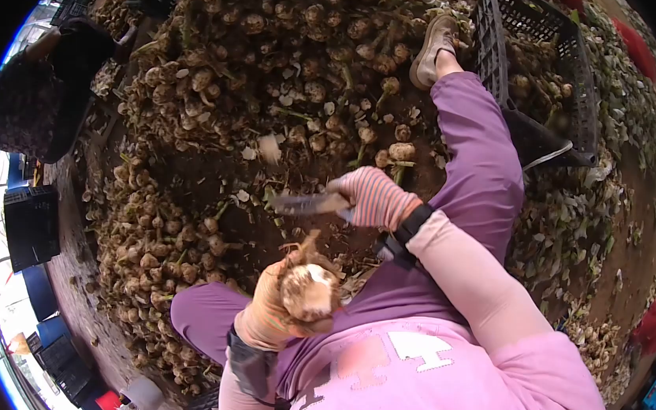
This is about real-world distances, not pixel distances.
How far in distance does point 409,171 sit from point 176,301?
582mm

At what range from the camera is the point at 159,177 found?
2.221ft

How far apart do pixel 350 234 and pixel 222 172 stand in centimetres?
40.5

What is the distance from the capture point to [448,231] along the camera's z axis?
0.284 metres

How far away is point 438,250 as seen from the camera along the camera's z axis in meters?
0.283

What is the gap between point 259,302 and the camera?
21.4 cm

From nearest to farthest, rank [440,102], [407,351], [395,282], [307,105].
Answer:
[407,351], [395,282], [440,102], [307,105]

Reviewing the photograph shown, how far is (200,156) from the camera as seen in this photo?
25.84 inches

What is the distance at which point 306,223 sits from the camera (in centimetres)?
63.9

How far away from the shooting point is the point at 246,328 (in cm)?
22.7

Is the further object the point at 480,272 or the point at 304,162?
the point at 304,162

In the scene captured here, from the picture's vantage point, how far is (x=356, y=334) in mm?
280

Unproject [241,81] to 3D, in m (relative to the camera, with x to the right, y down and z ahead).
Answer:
(-0.203, -0.291, 0.489)

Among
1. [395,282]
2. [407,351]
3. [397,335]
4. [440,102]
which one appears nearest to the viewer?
[407,351]

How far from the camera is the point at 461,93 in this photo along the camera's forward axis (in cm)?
36.7

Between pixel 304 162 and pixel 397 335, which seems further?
pixel 304 162

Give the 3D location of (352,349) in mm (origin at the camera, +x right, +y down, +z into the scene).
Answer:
(27, 165, 241)

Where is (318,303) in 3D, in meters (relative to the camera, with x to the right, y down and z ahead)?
(-0.008, 0.077, 0.179)

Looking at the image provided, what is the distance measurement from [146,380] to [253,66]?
4.292 ft

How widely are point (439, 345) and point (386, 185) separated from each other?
8.62 inches

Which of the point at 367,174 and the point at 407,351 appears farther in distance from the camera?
the point at 367,174

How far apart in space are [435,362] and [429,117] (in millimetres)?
545

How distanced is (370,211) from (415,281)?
0.433ft
